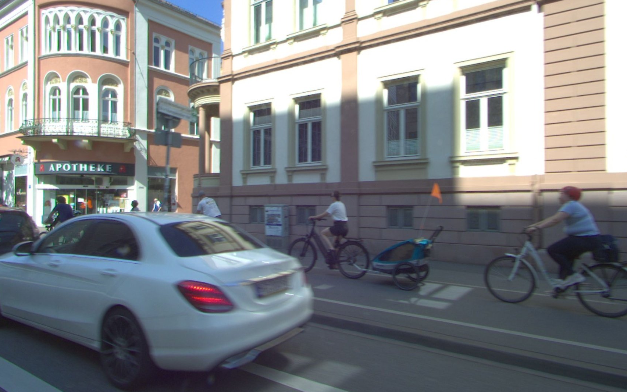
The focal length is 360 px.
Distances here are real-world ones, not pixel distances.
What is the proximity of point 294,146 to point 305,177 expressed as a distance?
108 centimetres

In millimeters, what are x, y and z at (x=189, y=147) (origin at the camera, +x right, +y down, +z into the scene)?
(-8673, -3259, 24950)

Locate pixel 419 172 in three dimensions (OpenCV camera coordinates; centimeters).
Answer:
(280, -59, 961)

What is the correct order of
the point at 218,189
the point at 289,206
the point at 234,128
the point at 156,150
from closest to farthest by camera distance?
the point at 289,206
the point at 234,128
the point at 218,189
the point at 156,150

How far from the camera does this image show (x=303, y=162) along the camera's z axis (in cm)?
1186

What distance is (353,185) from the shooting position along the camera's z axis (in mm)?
10454

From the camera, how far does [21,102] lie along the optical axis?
74.6 ft

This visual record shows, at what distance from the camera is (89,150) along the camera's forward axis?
68.4ft

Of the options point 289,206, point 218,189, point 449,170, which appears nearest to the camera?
point 449,170

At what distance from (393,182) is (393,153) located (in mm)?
887

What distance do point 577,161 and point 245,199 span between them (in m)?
9.37

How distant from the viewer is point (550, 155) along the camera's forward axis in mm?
8050

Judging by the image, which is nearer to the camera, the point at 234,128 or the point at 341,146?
the point at 341,146

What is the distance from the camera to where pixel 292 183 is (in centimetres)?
1168

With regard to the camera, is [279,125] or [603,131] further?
[279,125]

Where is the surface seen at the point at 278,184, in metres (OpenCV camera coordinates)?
(-1.14, -0.36, 11.92)

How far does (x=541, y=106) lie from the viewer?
827 centimetres

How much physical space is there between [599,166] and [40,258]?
384 inches

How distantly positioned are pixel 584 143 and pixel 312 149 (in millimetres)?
6924

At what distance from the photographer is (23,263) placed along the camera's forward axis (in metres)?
3.94

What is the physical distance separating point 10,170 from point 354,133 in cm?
2529

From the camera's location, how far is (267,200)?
12119mm

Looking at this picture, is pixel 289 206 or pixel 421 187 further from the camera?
pixel 289 206
